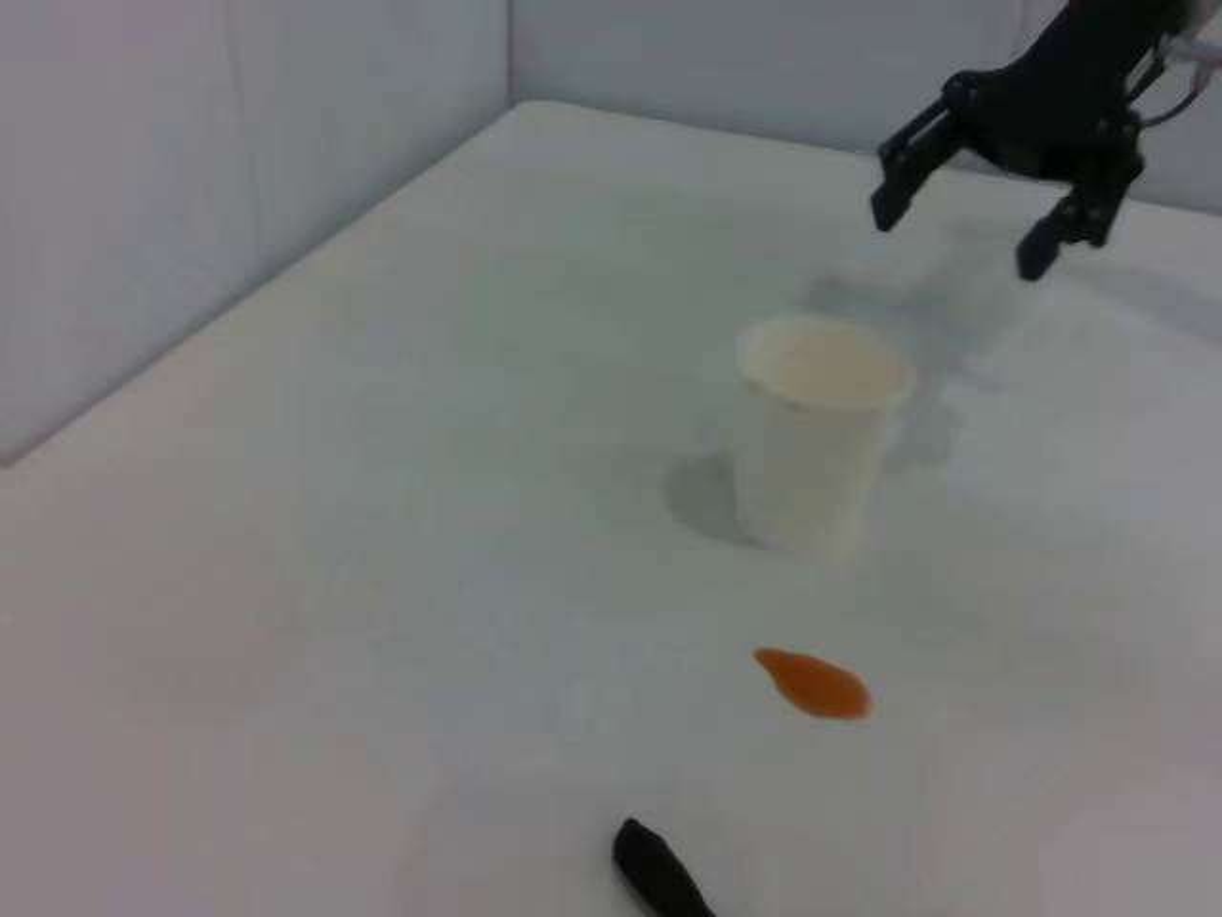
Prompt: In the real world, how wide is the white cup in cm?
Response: 5.7 centimetres

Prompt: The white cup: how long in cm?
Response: 9.8 centimetres

